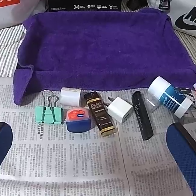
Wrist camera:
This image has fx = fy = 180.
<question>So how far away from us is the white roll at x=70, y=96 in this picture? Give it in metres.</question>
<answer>0.280 metres</answer>
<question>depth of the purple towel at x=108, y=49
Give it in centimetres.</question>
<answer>39.0 centimetres</answer>
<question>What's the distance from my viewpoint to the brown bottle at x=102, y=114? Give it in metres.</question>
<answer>0.276 metres</answer>
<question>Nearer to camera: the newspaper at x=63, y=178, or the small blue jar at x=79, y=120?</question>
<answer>The newspaper</answer>
